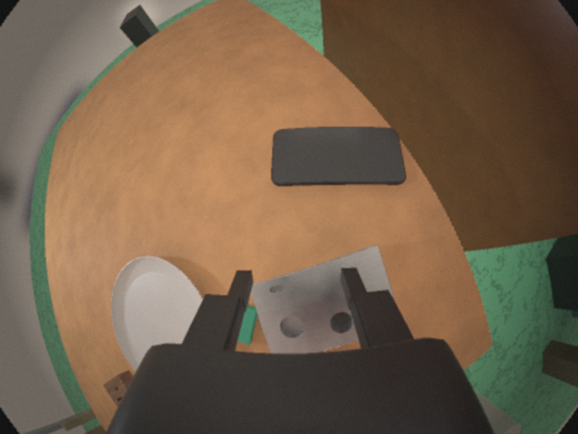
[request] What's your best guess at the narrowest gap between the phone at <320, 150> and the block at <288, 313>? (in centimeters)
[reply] 7.2 cm
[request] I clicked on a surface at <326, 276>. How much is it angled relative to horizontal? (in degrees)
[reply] 0°
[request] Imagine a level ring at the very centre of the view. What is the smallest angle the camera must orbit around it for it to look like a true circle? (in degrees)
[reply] 14°
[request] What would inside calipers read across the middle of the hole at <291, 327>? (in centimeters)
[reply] 1.9 cm
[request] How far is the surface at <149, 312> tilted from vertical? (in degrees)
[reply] 90°
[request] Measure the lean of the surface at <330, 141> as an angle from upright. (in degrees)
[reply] 90°
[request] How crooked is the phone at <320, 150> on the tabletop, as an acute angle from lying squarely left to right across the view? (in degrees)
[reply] 1°
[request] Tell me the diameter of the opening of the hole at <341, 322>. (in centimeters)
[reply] 1.8 cm
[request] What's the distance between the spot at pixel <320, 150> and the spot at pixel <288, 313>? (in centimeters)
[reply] 18.0 cm
